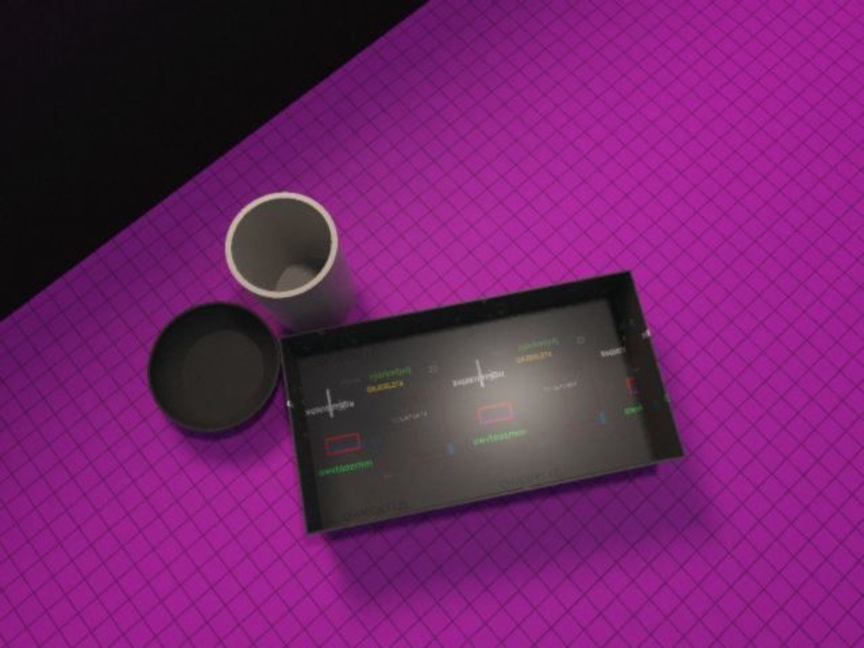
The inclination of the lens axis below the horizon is 75°.
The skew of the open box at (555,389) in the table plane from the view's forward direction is 81°.
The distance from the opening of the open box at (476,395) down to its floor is 6.7 centimeters.
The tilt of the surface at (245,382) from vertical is 90°.
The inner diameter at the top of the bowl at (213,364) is 11.6 centimeters.
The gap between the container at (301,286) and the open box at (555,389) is 1.2 centimeters.
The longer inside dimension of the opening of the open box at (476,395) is 31.3 centimeters.
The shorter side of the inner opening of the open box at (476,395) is 16.4 centimeters.
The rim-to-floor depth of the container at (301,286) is 13.2 centimeters.
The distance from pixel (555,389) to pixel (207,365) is 33.4 centimeters.
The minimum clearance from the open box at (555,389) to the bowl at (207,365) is 0.8 centimeters.
